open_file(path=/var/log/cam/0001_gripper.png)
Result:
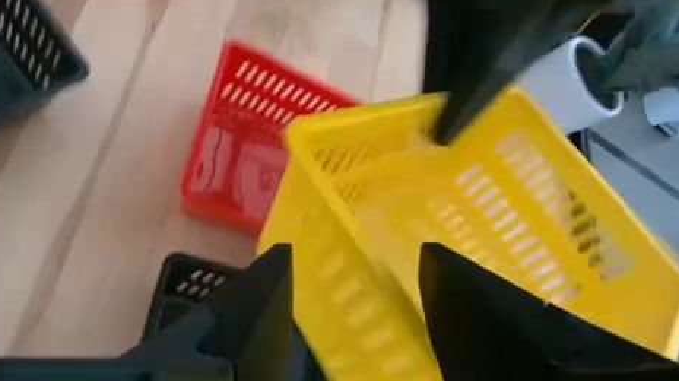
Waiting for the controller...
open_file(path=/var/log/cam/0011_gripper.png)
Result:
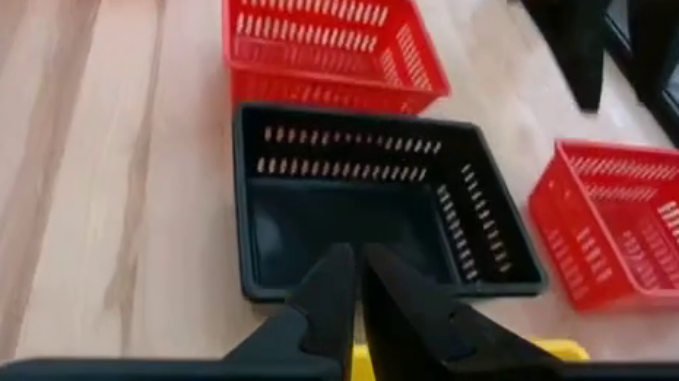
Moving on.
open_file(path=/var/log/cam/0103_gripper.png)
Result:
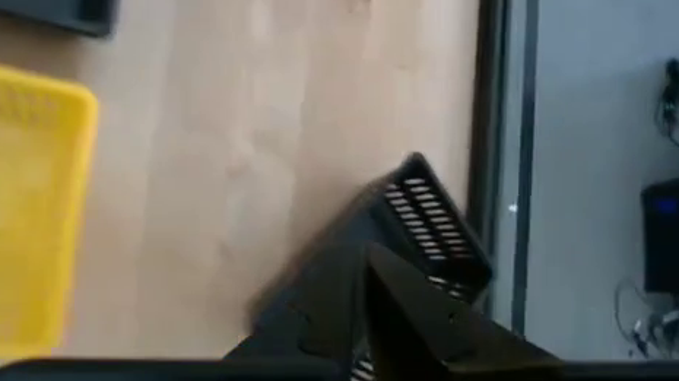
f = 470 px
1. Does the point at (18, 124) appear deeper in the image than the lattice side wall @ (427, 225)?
nope
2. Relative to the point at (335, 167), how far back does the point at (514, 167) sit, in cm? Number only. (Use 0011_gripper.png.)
8.9
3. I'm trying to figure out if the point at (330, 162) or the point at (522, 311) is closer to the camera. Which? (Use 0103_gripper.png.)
point at (330, 162)
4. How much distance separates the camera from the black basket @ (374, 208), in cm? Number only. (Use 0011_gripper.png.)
30.7
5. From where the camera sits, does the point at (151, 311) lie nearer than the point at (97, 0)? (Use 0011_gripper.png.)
yep
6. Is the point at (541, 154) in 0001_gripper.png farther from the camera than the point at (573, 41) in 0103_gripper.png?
nope
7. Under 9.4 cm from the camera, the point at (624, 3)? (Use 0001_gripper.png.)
nope
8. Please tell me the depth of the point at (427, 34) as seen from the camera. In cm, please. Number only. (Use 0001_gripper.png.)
17.6
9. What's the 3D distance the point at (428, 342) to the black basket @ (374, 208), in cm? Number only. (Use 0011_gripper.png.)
24.3
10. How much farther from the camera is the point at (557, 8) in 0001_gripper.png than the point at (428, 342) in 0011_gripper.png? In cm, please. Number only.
9.6
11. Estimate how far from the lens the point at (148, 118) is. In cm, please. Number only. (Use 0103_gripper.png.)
26.5
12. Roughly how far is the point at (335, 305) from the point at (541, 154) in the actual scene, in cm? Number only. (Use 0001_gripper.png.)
12.3
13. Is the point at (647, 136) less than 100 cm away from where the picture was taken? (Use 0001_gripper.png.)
nope
